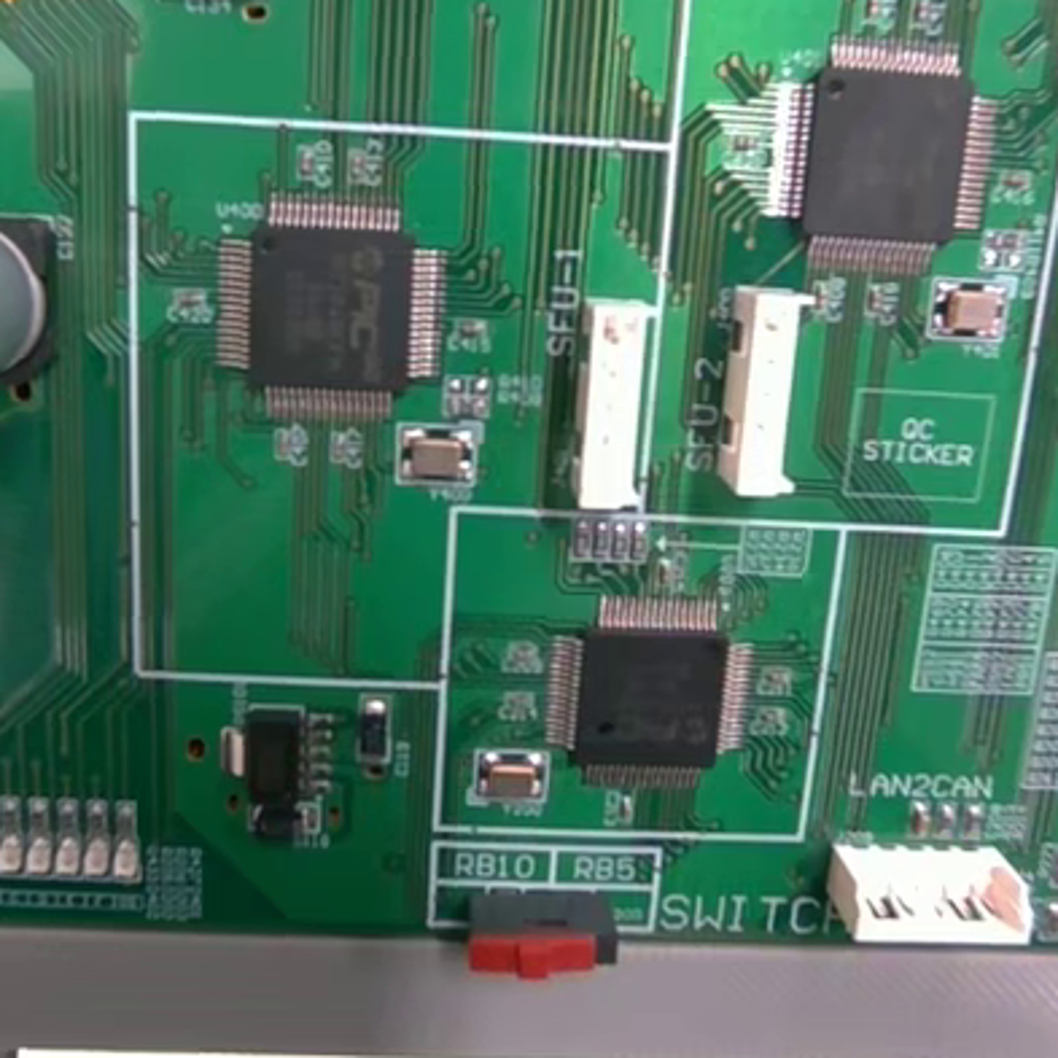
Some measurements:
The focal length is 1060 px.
In a Ken Burns effect going from the red switch to the white socket, does the view drift left or right?
right
Would the left-right distance between the red switch and the white socket start shrinking if the red switch rolled toward the right of the picture?
yes
Suppose the image is cut in two down the middle and only the left piece is saved. Is the part of the board at [289, 125] in the saved piece?
yes
